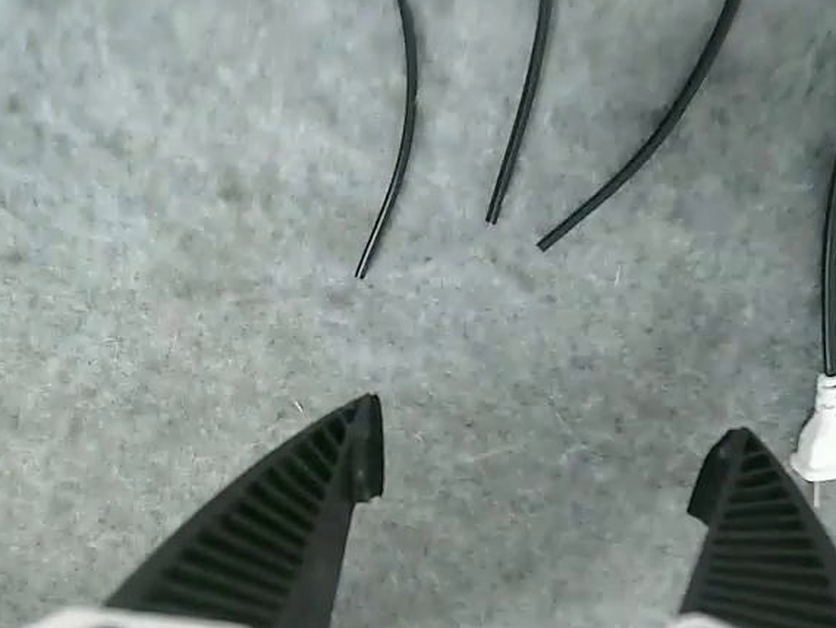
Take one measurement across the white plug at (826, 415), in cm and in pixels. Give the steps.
Physical size ≈ 3.9 cm
Edge pixels: (825, 376), (830, 481)
Size in the image = sqrt((830 - 825)^2 + (481 - 376)^2) = 105 px
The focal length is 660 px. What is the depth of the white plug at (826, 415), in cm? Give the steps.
Distance = focal length * physical size / size in the image = 660 * 3.9 / 105 = 24.5 cm
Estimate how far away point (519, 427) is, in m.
0.242
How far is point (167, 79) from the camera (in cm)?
20.1
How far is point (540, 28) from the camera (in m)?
0.196
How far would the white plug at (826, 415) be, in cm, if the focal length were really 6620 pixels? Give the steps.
Distance = focal length * physical size / size in the image = 6620 * 3.9 / 105 = 245.9 cm
